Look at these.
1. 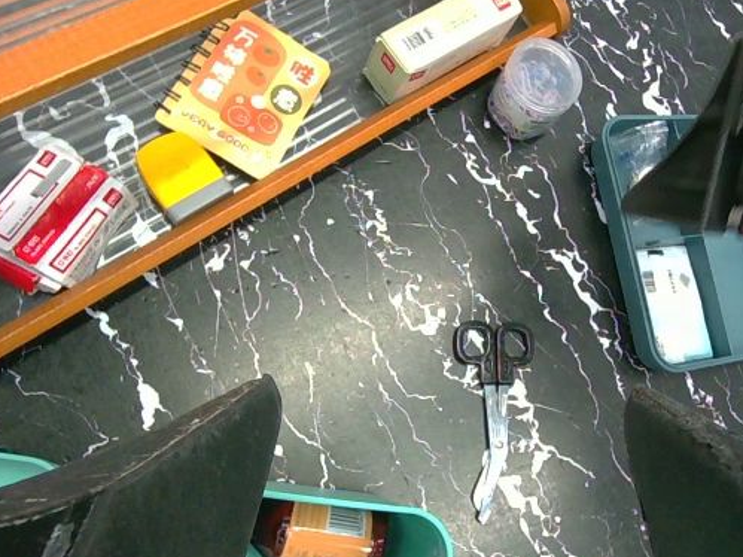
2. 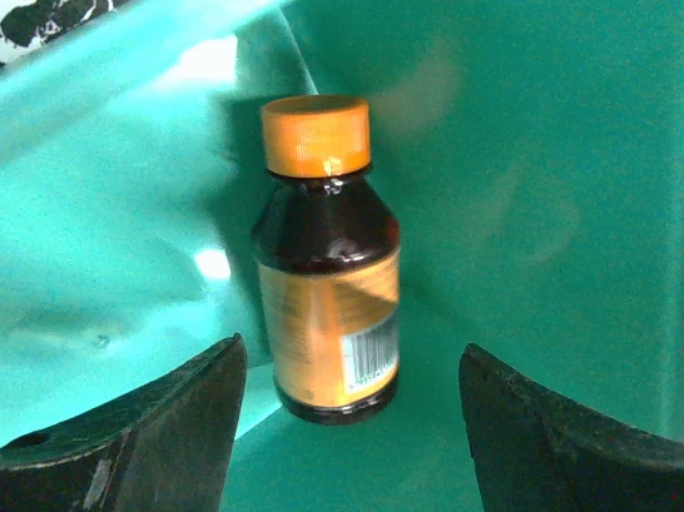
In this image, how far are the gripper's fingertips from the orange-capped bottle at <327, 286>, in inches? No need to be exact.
1 in.
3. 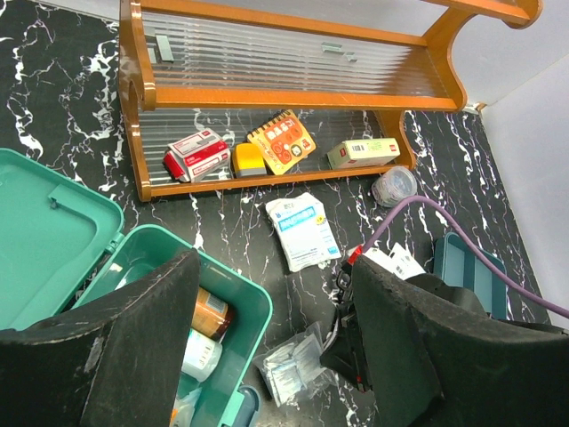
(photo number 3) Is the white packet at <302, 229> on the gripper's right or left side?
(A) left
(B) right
B
